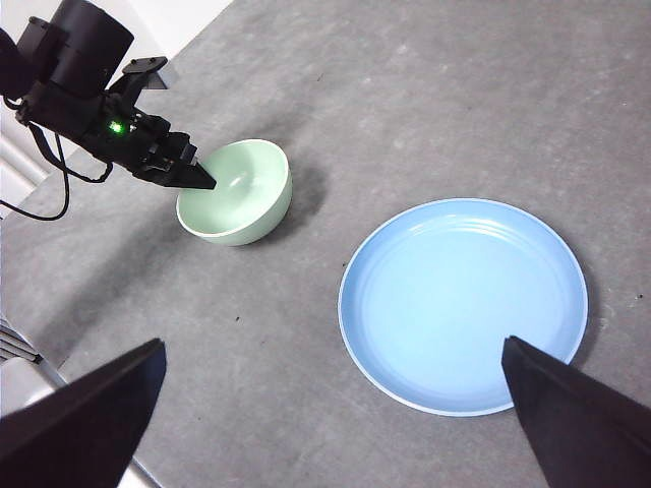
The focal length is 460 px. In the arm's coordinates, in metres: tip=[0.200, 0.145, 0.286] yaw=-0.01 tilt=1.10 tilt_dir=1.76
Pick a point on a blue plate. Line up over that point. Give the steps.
Blue plate: pixel (463, 304)
Where the gripper would land: below the image
Gap right in the image ~ 0.026 m
Gap up in the image ~ 0.160 m
Image right, in the arm's axes = (cos(yaw), sin(yaw)) = (cos(-0.01), sin(-0.01)) = (1.000, -0.010)
Image up, in the arm's axes = (-sin(yaw), cos(yaw)) = (0.010, 1.000)
Move = gap right * image right + gap up * image up = 0.026 * (1.000, -0.010) + 0.160 * (0.010, 1.000) = (0.028, 0.160) m
Goal = tip + move = (0.200, 0.145) + (0.028, 0.160) = (0.228, 0.305) m
Distance to move = sqrt(0.028**2 + 0.160**2) = 0.162 m
Lined up before the move (within 0.02 m)? 0.162 >= 0.02, so no
